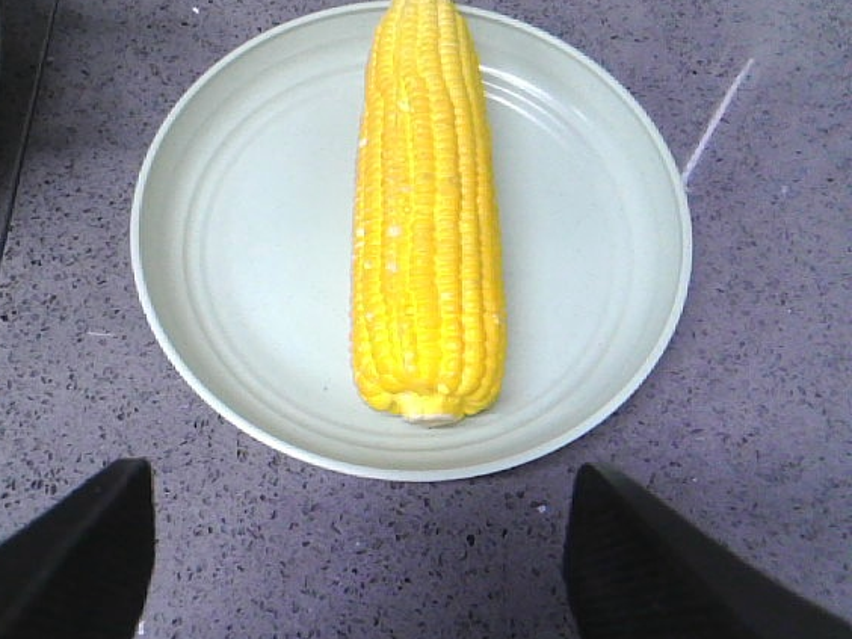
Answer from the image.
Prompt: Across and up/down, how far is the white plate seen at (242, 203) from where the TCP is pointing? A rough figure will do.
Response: 2 inches left, 1 inch up

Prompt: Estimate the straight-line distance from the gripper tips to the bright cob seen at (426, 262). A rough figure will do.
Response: 5 inches

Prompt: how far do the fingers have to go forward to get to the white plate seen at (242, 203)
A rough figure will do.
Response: 7 inches

